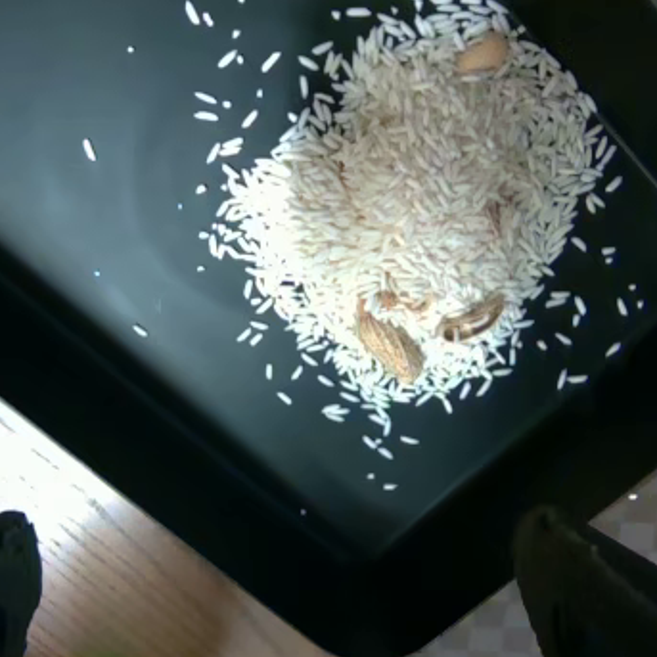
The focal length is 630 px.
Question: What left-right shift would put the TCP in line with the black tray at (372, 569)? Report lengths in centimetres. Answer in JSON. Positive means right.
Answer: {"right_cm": 3.8}

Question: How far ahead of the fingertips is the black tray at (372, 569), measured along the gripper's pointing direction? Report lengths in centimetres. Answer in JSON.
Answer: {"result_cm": 9.7}

